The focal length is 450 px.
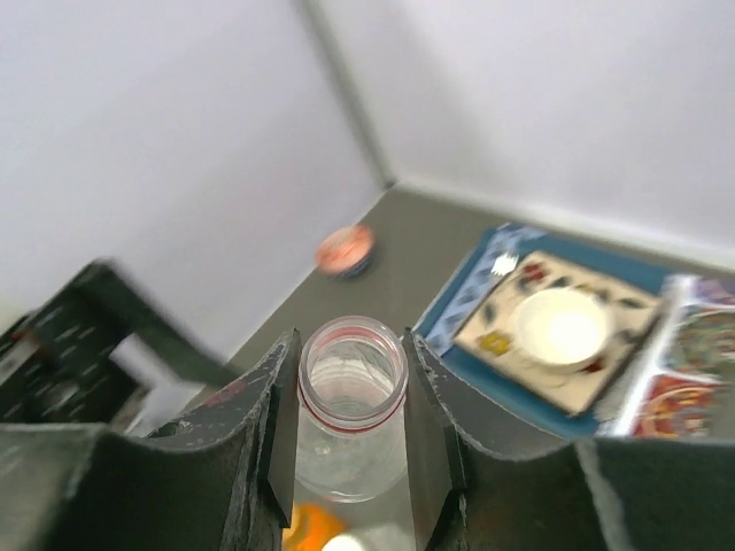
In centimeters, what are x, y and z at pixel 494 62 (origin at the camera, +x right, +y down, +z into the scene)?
(19.0, -32.4, 66.8)

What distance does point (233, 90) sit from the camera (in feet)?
2.527

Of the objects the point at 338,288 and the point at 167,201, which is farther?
the point at 338,288

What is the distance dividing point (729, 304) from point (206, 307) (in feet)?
2.717

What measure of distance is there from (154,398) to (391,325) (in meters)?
0.470

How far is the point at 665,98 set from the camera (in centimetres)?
54.6

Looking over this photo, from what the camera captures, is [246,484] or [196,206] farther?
[196,206]

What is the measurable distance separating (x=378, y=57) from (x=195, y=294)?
21.69 inches

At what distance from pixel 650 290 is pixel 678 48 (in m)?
0.309

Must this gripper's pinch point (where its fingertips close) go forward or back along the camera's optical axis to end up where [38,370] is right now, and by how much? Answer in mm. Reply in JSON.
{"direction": "forward", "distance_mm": 109}

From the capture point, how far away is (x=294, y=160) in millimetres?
900

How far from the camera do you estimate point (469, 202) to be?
90.7 centimetres

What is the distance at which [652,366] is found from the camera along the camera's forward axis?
567mm

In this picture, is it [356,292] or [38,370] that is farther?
[356,292]

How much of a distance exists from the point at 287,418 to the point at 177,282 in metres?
0.781

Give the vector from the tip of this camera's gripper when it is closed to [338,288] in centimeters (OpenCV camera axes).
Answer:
(-5.3, -0.2, 73.4)

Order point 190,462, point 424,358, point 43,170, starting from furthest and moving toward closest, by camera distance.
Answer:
point 43,170 → point 424,358 → point 190,462

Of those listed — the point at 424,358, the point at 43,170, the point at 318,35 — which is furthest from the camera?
the point at 318,35

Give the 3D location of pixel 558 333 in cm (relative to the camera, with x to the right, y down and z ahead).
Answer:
(24.5, 6.9, 57.3)

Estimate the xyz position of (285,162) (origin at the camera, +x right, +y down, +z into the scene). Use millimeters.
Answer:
(-161, -230, 886)

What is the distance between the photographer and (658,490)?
3.2 centimetres

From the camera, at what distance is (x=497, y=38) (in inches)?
25.01

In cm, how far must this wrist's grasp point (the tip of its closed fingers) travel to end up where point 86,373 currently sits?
20.9

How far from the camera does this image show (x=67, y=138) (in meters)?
0.628

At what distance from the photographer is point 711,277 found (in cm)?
61.4

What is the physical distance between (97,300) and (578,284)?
0.624 meters

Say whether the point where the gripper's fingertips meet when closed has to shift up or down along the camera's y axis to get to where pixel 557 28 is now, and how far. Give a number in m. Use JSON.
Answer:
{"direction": "up", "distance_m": 0.343}
